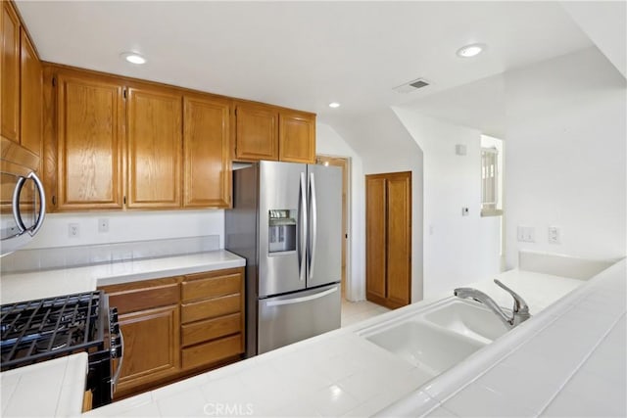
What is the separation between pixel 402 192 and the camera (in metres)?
3.60

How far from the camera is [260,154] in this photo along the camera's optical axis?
2.83m

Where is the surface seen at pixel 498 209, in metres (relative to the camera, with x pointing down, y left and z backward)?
(0.01, -2.83, -4.56)

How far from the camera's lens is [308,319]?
2.56 m

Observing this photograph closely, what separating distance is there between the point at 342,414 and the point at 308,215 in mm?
1927

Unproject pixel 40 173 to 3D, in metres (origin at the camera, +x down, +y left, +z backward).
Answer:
(-0.23, 1.76, -1.93)

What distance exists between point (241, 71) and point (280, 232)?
125 cm

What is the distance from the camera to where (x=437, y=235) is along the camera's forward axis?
11.6 ft

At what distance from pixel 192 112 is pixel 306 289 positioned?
1771 millimetres

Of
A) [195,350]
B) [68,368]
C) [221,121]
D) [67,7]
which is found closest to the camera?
[68,368]

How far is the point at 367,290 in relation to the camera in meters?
4.07

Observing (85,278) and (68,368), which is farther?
(85,278)

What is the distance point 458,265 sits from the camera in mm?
3824

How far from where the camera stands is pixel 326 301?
268 centimetres

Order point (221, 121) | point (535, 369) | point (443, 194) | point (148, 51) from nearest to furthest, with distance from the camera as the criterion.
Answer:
point (535, 369)
point (148, 51)
point (221, 121)
point (443, 194)

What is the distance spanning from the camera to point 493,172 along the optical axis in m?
5.01

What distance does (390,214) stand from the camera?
377 centimetres

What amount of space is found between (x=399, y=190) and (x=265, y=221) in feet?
6.43

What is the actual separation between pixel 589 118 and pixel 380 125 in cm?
185

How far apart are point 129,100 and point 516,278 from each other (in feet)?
9.66

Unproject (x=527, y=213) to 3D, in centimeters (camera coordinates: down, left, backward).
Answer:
(3, -149, -208)

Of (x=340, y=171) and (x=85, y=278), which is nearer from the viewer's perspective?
(x=85, y=278)

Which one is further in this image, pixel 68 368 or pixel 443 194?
pixel 443 194
